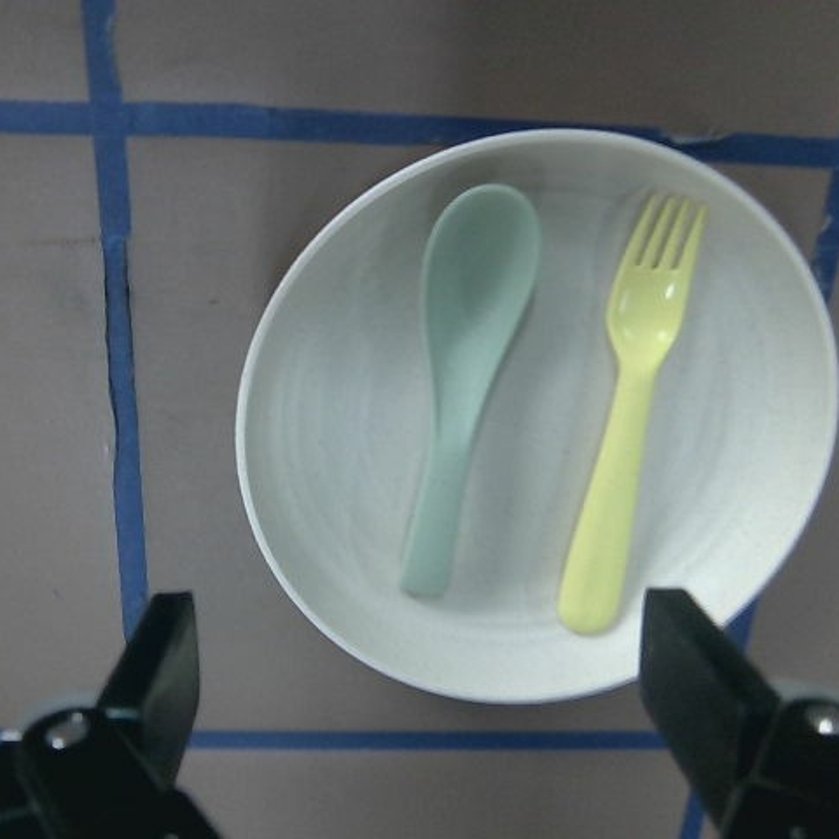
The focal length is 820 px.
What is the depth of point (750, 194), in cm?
27.1
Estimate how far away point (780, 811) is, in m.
0.079
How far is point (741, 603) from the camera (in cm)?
29.3
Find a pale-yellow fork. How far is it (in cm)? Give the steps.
Location: (624, 448)
Opposite edges: (576, 632), (671, 196)
Size in the image = √((671 − 576)² + (632 − 196)²) = 446 px
Physical size ≈ 15.9 cm
Distance from the camera = focal length × physical size ÷ size in the image = 820 × 15.9 ÷ 446 = 29.2 cm
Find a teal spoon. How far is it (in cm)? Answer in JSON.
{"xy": [464, 376], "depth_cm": 28.6}
